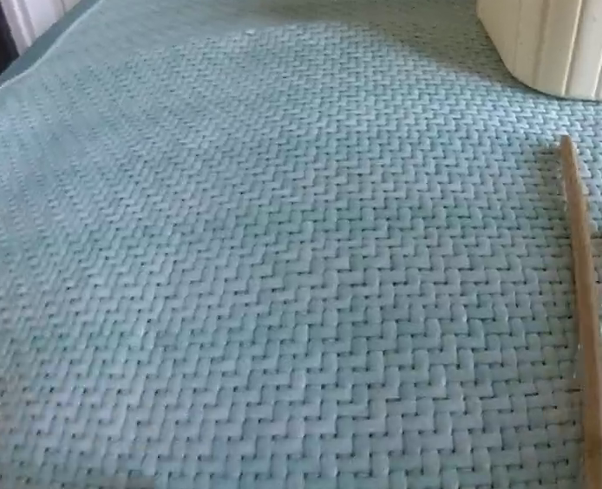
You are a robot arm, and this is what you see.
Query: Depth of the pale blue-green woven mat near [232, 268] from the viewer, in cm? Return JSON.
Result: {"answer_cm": 16.8}
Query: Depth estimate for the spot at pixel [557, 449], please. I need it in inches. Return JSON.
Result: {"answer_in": 4.3}
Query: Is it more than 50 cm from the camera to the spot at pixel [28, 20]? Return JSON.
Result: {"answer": true}
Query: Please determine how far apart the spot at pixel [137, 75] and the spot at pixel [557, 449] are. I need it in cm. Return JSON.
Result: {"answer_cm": 27.8}
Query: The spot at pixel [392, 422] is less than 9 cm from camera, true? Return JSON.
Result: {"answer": false}
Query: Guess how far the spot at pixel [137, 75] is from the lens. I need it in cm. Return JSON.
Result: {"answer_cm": 28.7}
